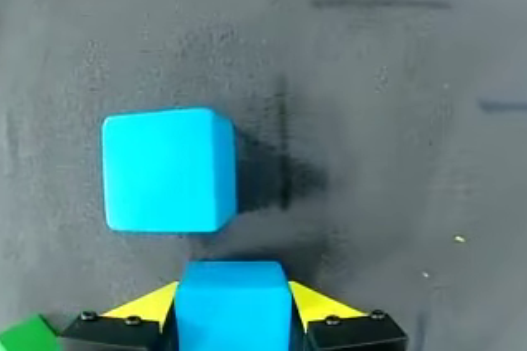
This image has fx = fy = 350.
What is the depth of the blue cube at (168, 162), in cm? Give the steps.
Real size ≈ 2.9 cm
Edges: (167, 111), (171, 231)
Apparent size = sqrt((171 - 167)^2 + (231 - 111)^2) = 120 px
Distance from the camera = focal length * real size / apparent size = 350 * 2.9 / 120 = 8.5 cm
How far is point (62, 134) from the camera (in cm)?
12.1
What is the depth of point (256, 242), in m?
0.11
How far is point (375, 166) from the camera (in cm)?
10.4
